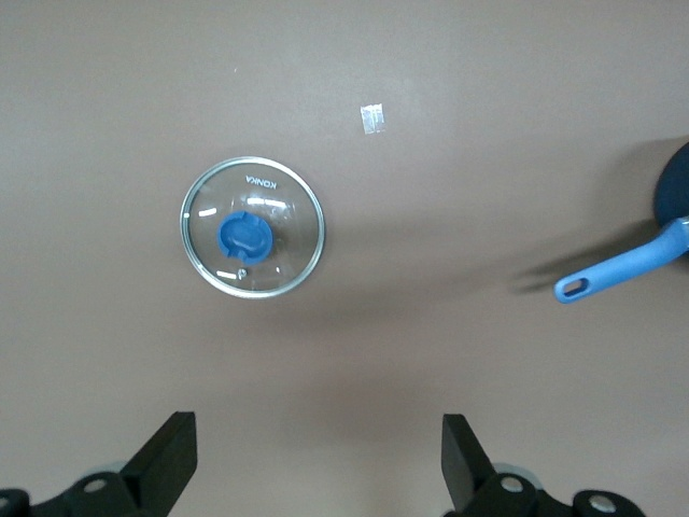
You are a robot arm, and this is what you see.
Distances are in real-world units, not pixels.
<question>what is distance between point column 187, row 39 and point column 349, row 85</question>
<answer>18.3 cm</answer>
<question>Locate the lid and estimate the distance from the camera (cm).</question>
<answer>column 253, row 228, 45.2 cm</answer>
